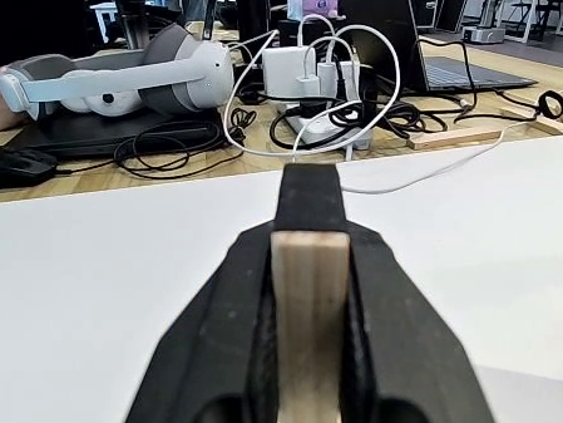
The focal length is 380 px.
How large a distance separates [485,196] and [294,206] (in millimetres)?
333

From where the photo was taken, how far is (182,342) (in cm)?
6.1

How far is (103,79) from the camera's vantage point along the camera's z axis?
1.598 feet

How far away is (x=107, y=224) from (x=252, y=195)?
0.129 metres

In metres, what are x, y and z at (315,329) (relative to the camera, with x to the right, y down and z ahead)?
(0.007, 0.023, 0.073)

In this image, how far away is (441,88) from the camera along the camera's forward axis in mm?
698

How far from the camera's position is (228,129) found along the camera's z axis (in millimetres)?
536

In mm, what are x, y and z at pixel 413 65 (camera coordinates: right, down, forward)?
(237, -262, 672)

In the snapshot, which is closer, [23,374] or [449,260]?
[23,374]

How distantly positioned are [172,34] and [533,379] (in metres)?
0.536

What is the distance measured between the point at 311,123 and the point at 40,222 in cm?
29.6

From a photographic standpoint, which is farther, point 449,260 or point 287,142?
point 287,142

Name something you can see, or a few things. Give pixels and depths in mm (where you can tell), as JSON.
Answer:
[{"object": "laptop", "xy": [389, 3]}, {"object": "headset", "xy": [114, 73], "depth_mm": 485}, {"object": "short crossbar", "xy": [311, 324], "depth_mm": 73}]

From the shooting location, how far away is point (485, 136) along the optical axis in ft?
1.623

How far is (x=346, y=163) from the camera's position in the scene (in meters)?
0.431

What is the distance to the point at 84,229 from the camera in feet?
1.110

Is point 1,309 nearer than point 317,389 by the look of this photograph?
No

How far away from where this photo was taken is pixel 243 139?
52.6cm
